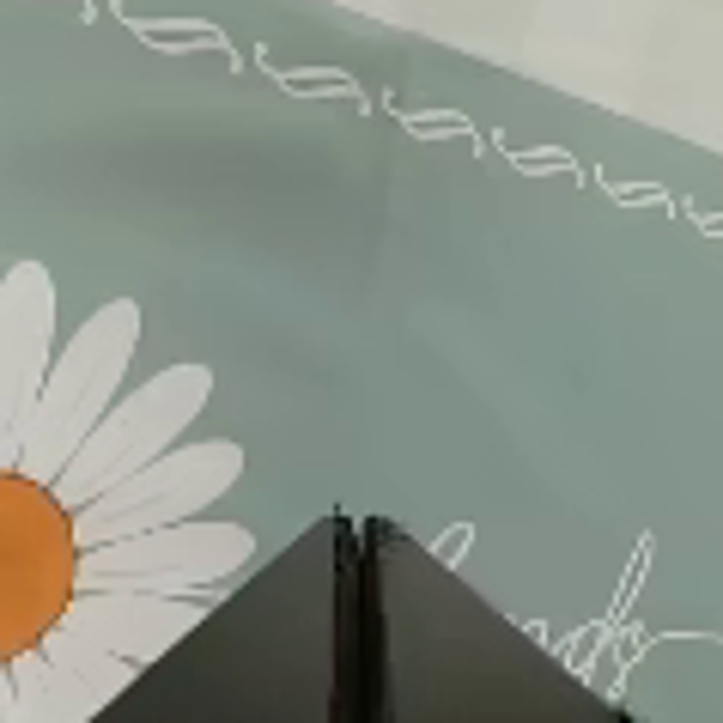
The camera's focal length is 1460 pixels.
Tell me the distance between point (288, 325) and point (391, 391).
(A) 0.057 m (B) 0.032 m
(B) 0.032 m

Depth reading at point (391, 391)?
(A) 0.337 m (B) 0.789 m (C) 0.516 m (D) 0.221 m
(A) 0.337 m

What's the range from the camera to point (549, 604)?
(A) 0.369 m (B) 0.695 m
(A) 0.369 m

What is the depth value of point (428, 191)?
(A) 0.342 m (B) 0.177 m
(A) 0.342 m

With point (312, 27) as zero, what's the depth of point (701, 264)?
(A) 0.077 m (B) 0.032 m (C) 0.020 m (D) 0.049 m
(A) 0.077 m

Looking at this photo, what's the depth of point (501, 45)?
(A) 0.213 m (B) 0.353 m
(B) 0.353 m

